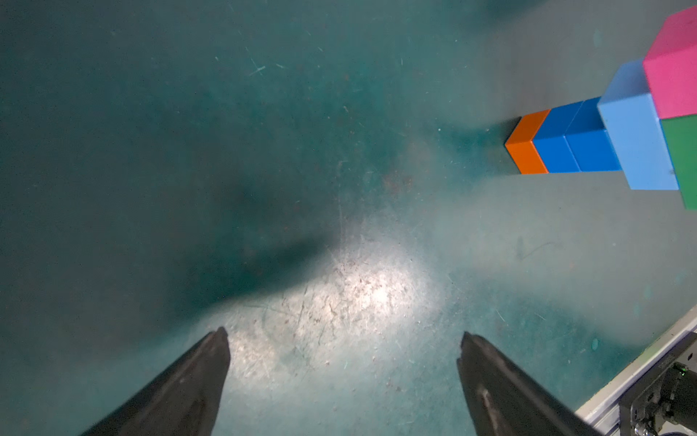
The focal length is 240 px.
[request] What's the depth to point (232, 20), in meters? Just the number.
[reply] 0.115
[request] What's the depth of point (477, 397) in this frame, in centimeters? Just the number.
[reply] 8.8
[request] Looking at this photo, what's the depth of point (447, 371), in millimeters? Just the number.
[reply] 177
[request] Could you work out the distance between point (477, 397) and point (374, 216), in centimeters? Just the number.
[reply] 9.0
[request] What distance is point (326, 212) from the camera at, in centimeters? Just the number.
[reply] 13.7
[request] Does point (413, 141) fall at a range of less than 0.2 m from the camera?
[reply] yes
